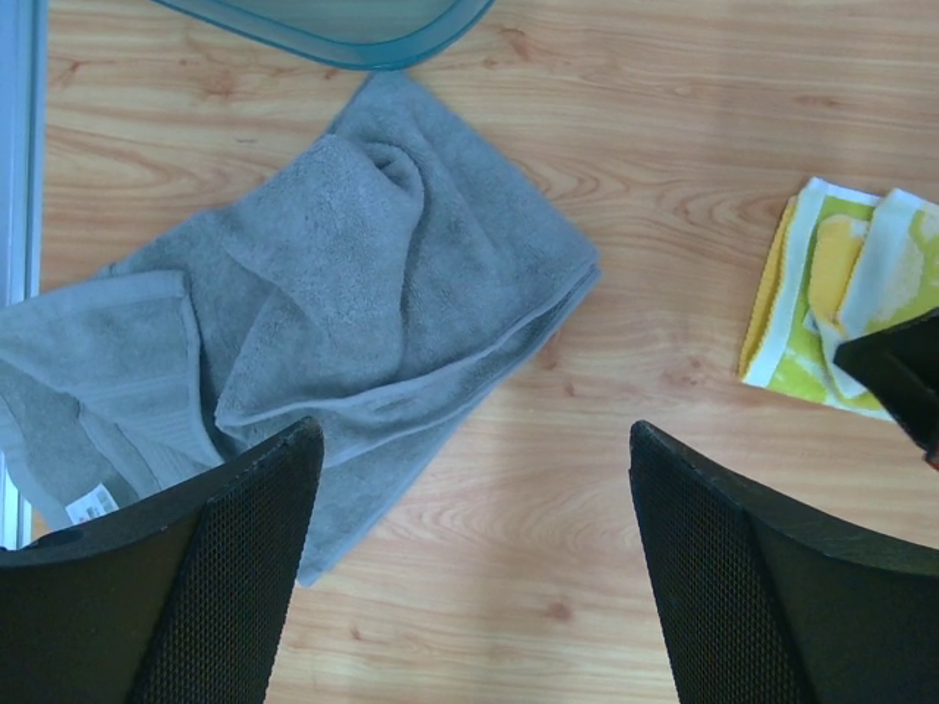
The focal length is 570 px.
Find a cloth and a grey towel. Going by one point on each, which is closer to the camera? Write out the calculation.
Cloth: pixel (853, 263), depth ≈ 33.0 cm
Grey towel: pixel (363, 297), depth ≈ 28.5 cm
Compare the depths: 28.5 < 33.0
Answer: grey towel
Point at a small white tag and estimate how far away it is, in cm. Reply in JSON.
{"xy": [96, 502], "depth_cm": 35.8}
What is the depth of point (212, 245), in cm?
33.4
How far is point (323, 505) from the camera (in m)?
0.35
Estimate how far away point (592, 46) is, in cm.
33.9
